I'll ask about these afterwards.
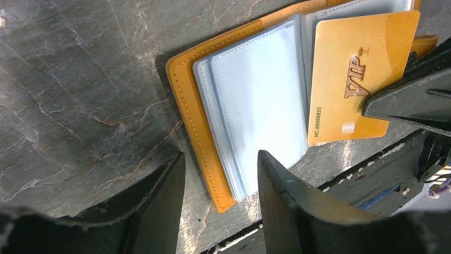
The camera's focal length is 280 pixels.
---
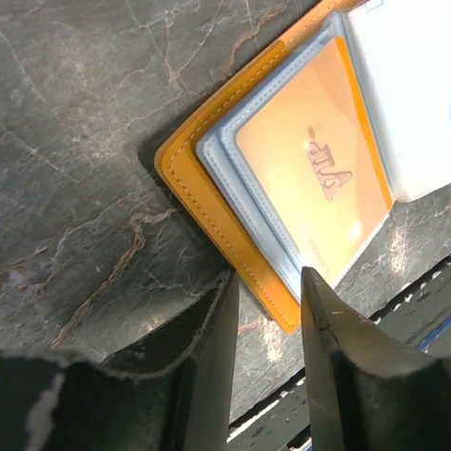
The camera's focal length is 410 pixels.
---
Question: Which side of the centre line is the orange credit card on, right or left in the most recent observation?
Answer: right

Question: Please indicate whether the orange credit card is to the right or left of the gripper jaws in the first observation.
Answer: right

